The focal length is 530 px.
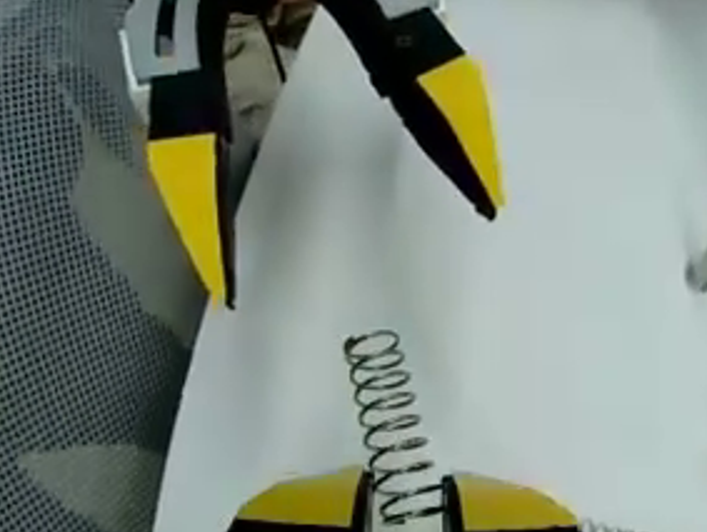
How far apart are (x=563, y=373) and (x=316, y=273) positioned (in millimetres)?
128

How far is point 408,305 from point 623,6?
32.9 cm

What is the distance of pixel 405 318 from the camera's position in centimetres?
24.4

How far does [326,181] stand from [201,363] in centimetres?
12.1

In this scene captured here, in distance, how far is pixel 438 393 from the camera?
223 mm

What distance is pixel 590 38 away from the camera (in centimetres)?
34.1

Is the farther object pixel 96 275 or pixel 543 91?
pixel 543 91

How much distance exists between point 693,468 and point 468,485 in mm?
149

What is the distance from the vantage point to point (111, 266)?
0.244 meters

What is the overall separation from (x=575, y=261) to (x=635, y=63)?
186 millimetres

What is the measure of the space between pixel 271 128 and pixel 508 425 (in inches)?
8.88

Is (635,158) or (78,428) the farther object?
(635,158)

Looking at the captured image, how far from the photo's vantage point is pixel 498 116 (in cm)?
30.6

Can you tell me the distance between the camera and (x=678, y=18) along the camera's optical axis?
13.83 inches

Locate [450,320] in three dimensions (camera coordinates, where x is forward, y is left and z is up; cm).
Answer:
(24.0, -4.5, -2.5)

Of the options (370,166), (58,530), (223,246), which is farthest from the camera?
(370,166)

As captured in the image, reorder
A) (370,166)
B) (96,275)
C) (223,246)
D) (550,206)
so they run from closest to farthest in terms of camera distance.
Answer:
(223,246)
(96,275)
(550,206)
(370,166)

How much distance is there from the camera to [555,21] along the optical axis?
0.357m

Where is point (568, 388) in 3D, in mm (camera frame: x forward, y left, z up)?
(215, -93, -55)

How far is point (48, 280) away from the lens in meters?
0.215

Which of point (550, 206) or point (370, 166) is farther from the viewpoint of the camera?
point (370, 166)

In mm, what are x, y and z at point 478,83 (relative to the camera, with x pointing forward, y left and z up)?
(153, -38, 56)

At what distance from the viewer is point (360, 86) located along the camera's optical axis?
1.102 feet
